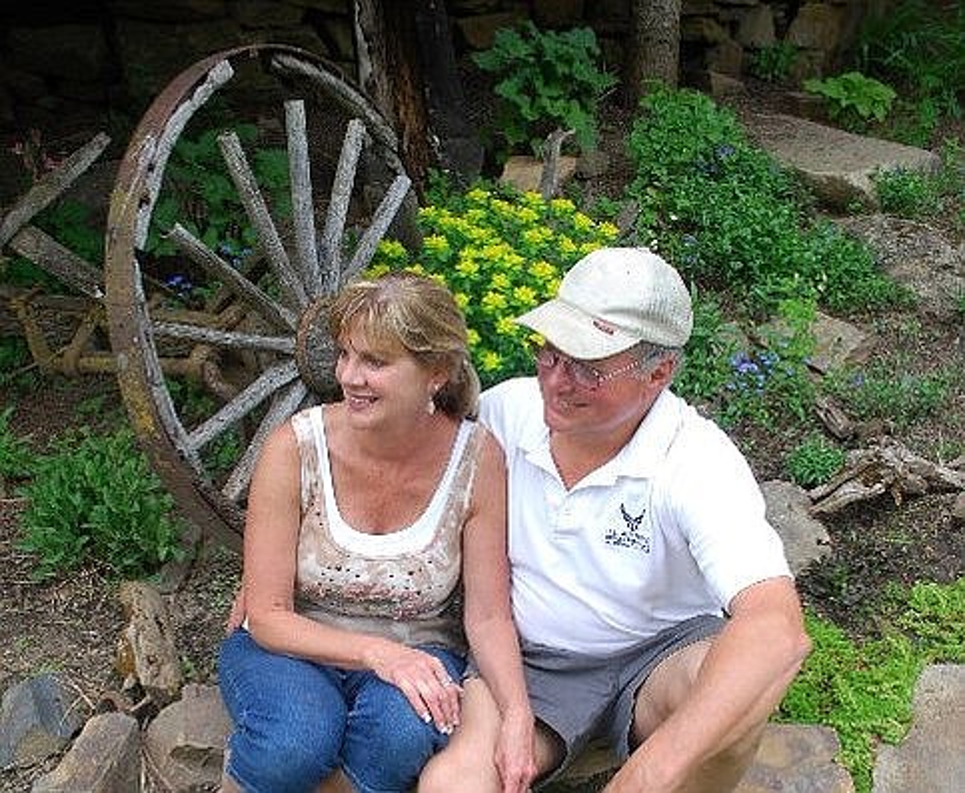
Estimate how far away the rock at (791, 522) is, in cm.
407.8
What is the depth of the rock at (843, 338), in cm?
510.2
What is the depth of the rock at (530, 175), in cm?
577.0
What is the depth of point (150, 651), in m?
3.551
